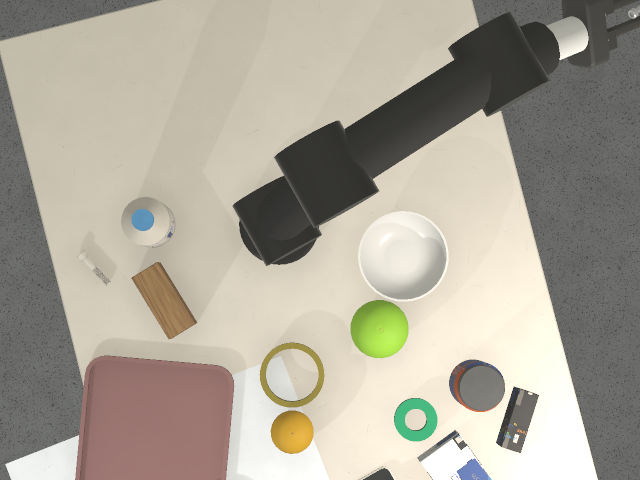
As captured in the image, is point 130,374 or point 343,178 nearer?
point 343,178

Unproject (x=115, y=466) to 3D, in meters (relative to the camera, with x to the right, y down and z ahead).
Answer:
(-0.294, 0.326, 2.466)

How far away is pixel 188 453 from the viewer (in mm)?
2466

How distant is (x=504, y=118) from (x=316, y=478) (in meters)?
0.991

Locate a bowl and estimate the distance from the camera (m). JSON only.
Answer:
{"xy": [403, 256], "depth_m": 2.477}

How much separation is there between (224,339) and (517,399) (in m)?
0.429

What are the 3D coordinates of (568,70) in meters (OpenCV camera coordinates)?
(0.465, -0.317, 3.203)

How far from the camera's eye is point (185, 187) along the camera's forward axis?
2.484m

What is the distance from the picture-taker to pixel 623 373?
3.182 m

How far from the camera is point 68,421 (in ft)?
10.423

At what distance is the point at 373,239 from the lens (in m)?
2.465

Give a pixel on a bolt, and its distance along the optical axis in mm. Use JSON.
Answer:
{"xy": [93, 267], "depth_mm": 2467}

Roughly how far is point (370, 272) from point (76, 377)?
91.5 cm

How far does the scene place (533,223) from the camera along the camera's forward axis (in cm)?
319.2

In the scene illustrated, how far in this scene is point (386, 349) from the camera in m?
2.409

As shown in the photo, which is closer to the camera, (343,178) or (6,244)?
(343,178)

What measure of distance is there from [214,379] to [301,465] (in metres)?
0.176

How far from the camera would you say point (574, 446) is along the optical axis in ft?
8.107
